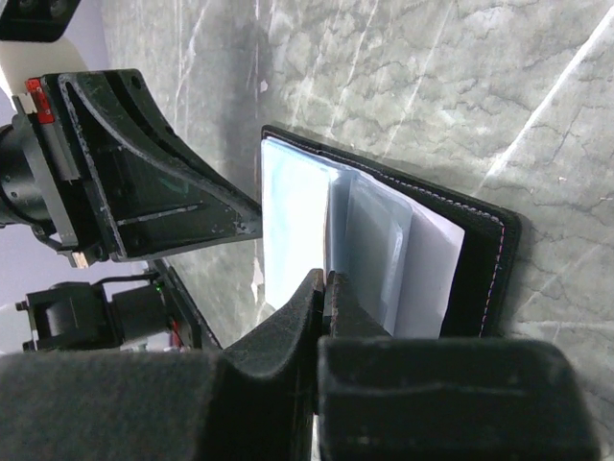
| the spot at 64,215/the spot at 220,330 farther from lens | the spot at 220,330 |
| the spot at 189,223/the spot at 85,44 farther from lens | the spot at 85,44 |
| the spot at 589,133/the spot at 462,156 farther from lens | the spot at 462,156 |
| distance camera to the spot at 110,230 | 23.4 cm |
